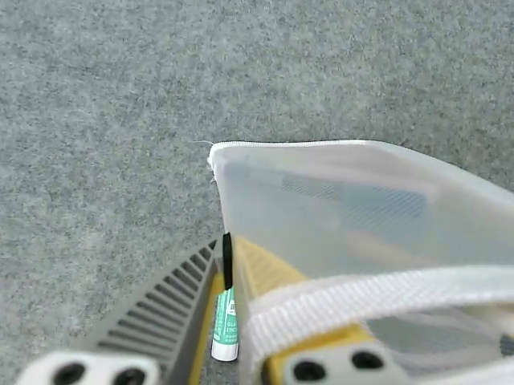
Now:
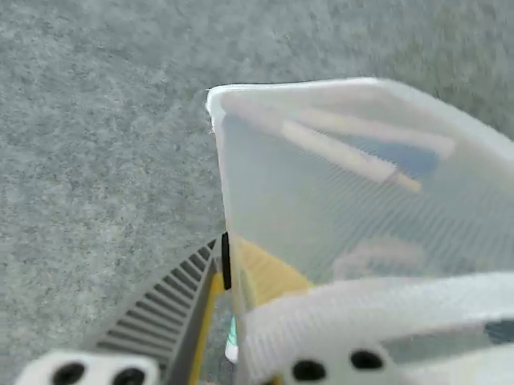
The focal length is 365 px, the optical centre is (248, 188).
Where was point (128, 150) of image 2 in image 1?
[104, 158]
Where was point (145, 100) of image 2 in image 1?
[117, 111]
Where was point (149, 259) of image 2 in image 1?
[131, 264]
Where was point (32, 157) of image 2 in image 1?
[12, 172]
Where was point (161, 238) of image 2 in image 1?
[141, 241]
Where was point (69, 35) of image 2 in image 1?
[43, 57]
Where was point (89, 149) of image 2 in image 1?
[66, 160]
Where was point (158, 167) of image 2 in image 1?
[134, 172]
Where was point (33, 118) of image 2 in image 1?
[12, 135]
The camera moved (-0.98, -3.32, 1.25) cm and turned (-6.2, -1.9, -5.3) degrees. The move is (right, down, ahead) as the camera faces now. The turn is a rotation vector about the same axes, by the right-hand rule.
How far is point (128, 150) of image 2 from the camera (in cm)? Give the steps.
Same point in image 1: (104, 158)
Lens distortion: small
Without the rotation = (104, 158) rotated by (6.2, 1.9, 5.3) degrees = (121, 106)
Disparity in y = 106 - 150 = -44 px
Pixels from centre = 106 - 188 = -82 px
Depth = (focal length * move down - pixels from centre * move ahead) / disparity = (365 * (-3.32) - (-82) * 1.25) / (-44) = (-1211.8 - (-102.5)) / (-44) = -1109.3 / (-44) = 25.2 cm
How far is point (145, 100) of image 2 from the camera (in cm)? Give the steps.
Same point in image 1: (117, 111)
Lens distortion: small
Without the rotation = (117, 111) rotated by (6.2, 1.9, 5.3) degrees = (136, 58)
Disparity in y = 58 - 100 = -42 px
Pixels from centre = 58 - 188 = -130 px
Depth = (focal length * move down - pixels from centre * move ahead) / disparity = (365 * (-3.32) - (-130) * 1.25) / (-42) = (-1211.8 - (-162.5)) / (-42) = -1049.3 / (-42) = 25.0 cm
